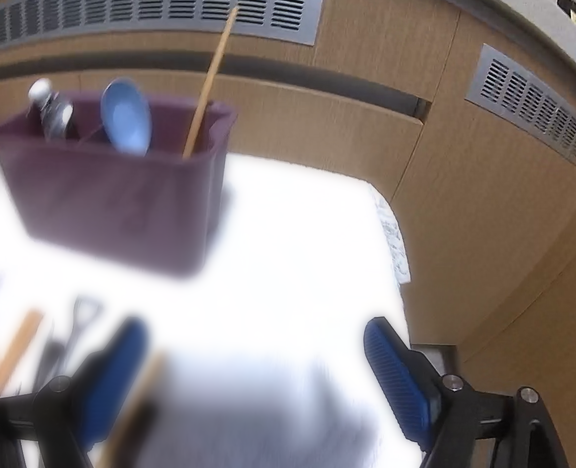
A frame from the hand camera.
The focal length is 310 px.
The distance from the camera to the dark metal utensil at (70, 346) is 6.0 in.
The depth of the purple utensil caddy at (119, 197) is 6.5 in.
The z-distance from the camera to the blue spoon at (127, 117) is 7.5 in.
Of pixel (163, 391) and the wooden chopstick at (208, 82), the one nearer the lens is pixel (163, 391).
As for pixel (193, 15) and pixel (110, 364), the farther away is pixel (193, 15).
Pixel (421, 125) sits 13.0 in from the camera.
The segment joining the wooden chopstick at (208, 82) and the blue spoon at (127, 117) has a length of 2.6 in.
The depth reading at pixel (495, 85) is 11.1 in.
